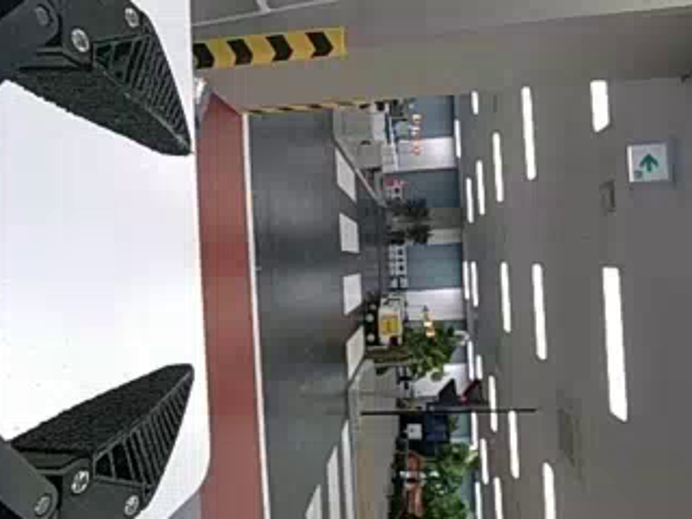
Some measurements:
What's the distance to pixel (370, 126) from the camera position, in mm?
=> 7191 millimetres
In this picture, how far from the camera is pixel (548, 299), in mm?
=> 5772 millimetres
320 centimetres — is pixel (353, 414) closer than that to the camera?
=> No
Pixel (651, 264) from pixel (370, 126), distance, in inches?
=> 192.7 inches
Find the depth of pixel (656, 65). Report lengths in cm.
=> 243.1 centimetres
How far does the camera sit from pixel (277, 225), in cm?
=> 382.8 centimetres
